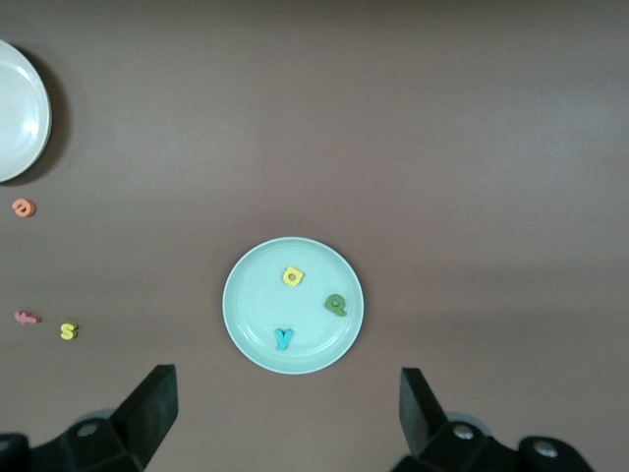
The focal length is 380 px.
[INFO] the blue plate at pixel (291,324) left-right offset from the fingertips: left by 23 mm
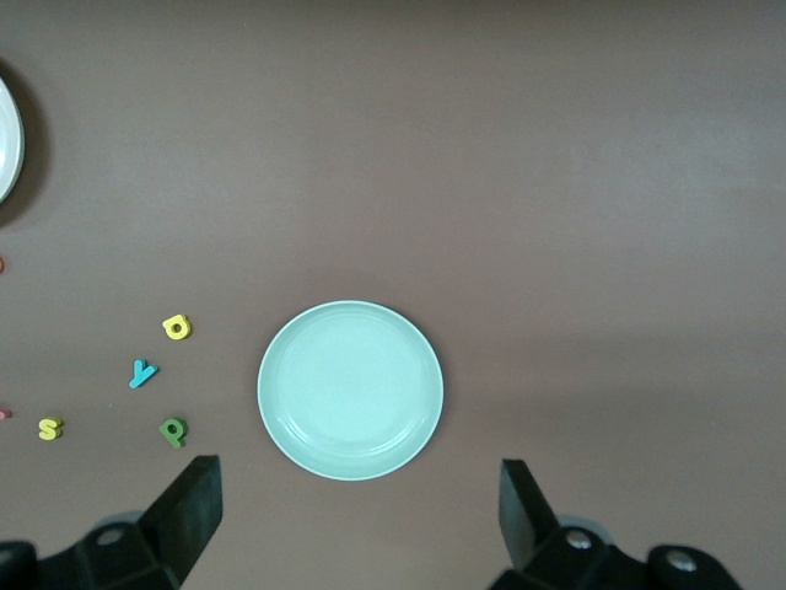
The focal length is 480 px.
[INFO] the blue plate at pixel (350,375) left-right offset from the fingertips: left by 36 mm
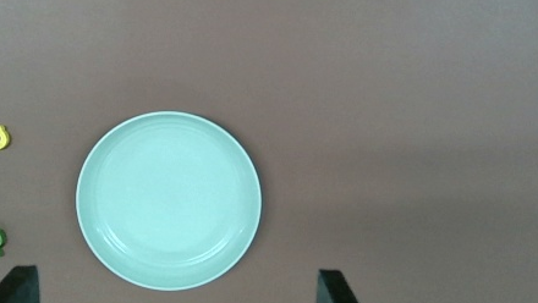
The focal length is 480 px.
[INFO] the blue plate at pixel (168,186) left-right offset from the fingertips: left by 36 mm
